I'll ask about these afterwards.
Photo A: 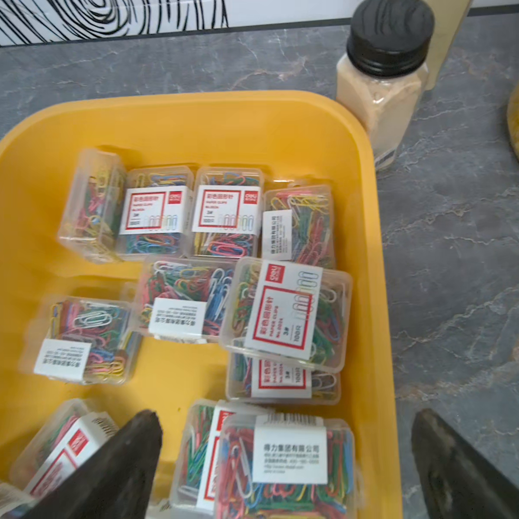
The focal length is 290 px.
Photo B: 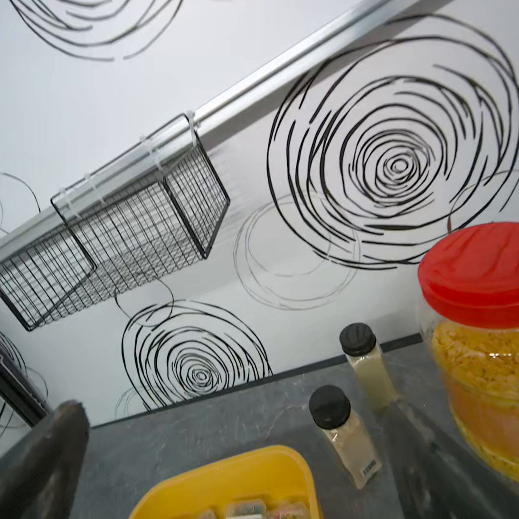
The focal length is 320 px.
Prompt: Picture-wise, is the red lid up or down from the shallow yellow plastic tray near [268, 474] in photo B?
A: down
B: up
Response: B

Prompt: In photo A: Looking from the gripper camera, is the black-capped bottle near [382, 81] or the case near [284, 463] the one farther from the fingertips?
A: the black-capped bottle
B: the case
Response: A

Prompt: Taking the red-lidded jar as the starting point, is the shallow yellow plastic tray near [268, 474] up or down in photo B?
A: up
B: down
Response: B

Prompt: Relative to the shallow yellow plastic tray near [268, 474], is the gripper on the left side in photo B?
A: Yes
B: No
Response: A

